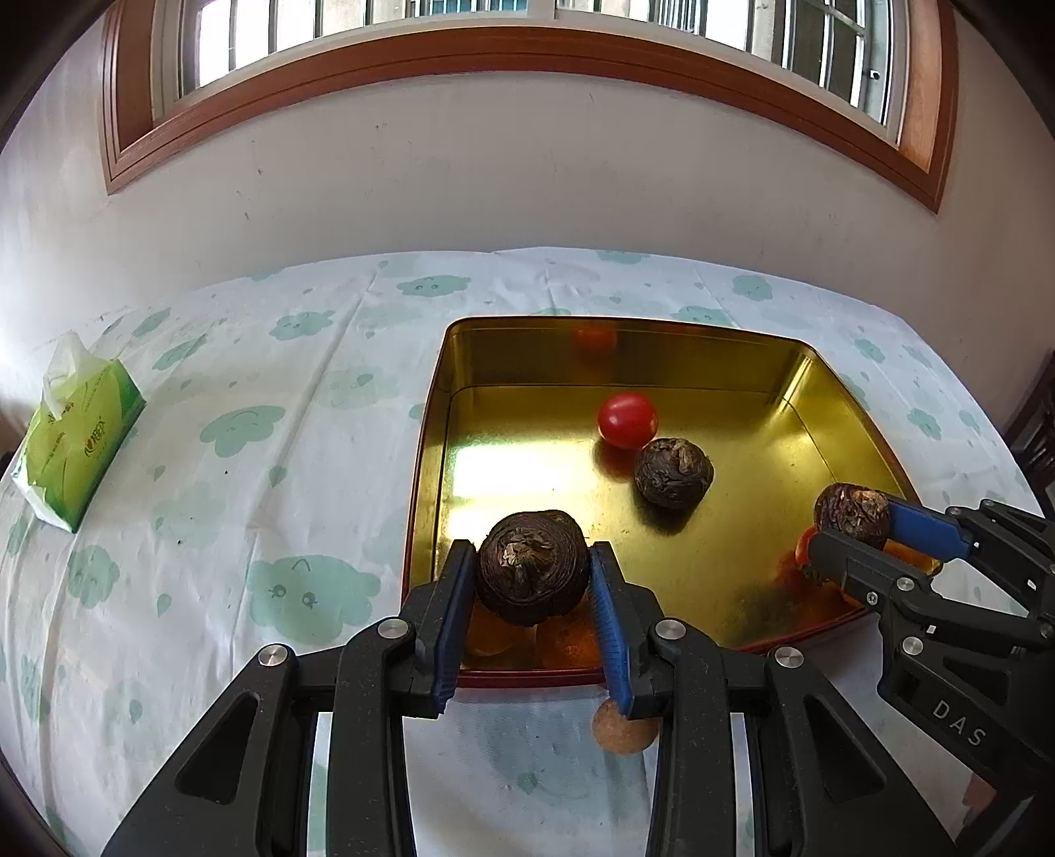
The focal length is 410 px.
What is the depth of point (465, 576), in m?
0.10
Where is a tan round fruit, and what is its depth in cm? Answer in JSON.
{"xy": [620, 736], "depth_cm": 10.4}
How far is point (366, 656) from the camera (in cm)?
6.7
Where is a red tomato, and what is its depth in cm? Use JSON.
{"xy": [628, 420], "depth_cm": 20.0}
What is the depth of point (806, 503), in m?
0.20
